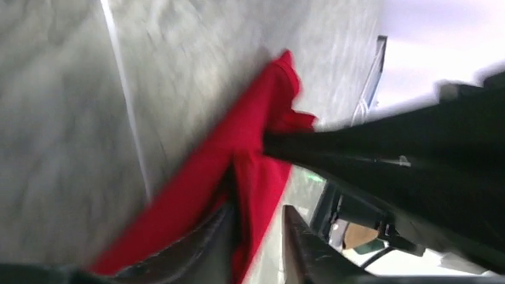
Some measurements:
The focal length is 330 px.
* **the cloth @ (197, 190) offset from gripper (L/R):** left: 0.9 inches
